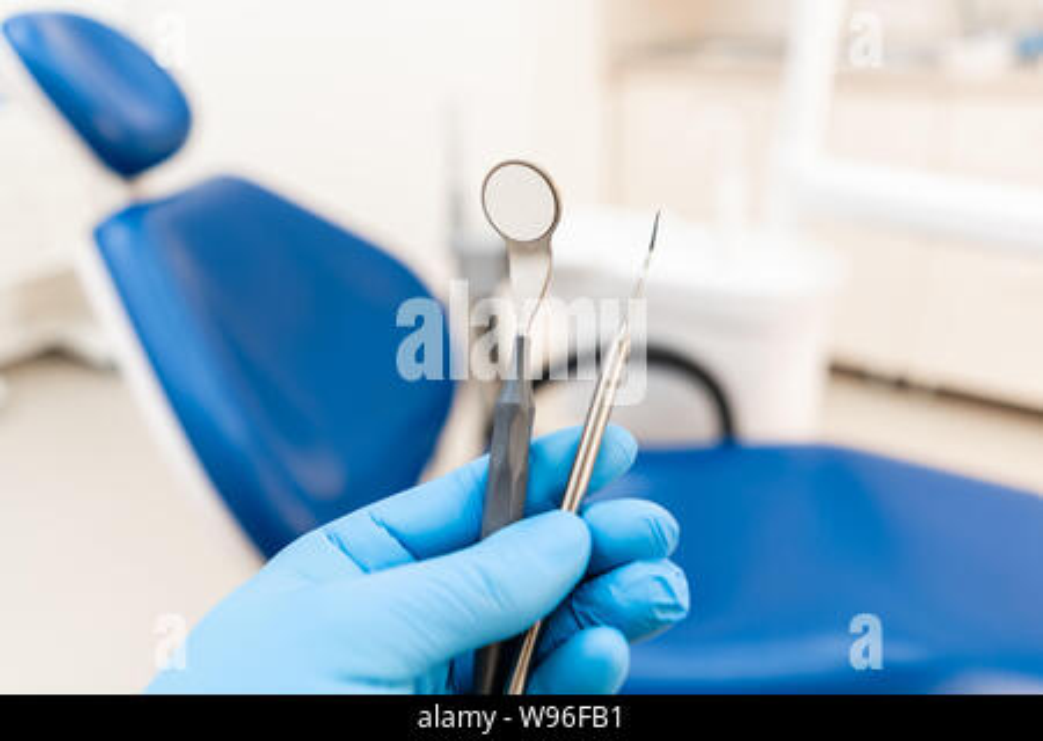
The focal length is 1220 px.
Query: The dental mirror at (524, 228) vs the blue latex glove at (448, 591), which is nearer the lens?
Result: The dental mirror
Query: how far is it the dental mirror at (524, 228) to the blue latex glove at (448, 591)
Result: 13.0 cm
